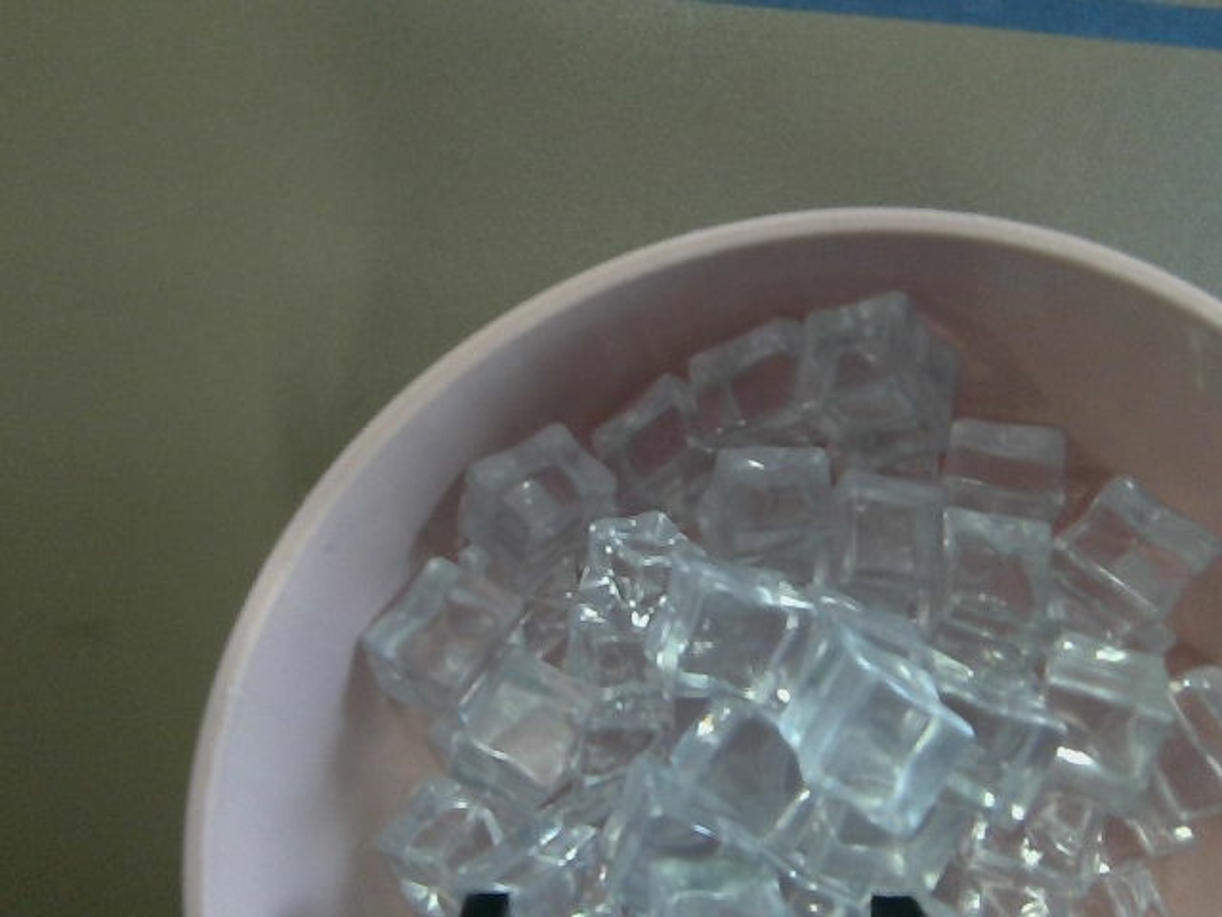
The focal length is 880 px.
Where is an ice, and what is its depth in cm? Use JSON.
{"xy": [766, 505], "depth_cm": 17.4}
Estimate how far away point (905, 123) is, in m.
0.221
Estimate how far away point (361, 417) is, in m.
0.222
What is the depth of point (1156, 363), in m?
0.143
